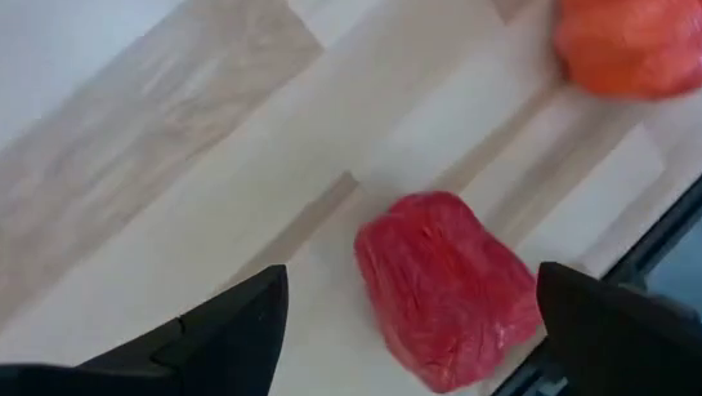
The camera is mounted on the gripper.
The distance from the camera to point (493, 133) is 8 in.
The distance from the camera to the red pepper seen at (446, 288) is 6 in.
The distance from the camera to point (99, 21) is 6 in.
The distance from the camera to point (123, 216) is 7 in.
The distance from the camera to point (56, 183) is 6 in.
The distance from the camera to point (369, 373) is 8 in.
